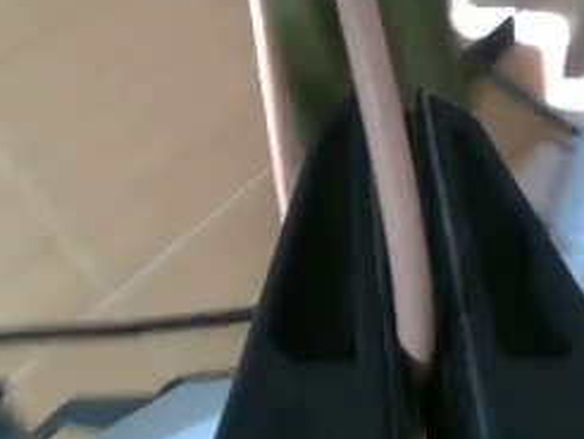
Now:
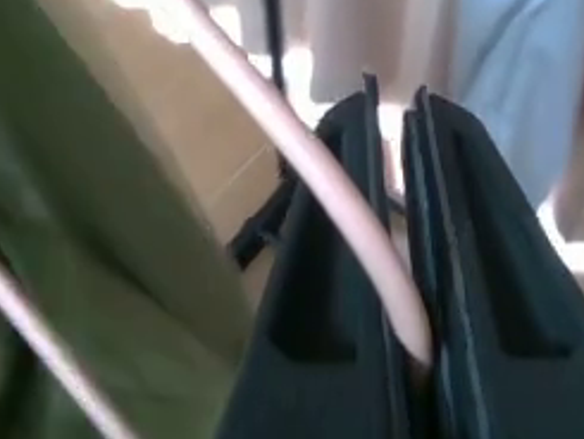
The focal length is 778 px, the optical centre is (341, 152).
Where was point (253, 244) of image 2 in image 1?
hidden
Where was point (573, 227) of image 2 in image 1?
out of view
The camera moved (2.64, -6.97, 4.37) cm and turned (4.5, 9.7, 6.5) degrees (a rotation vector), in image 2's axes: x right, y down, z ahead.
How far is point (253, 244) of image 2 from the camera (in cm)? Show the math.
In image 1: hidden, so can't triangulate
Estimated depth ≈ 118.0 cm
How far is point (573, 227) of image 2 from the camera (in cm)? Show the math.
In image 1: out of view, so can't triangulate
Estimated depth ≈ 118.3 cm
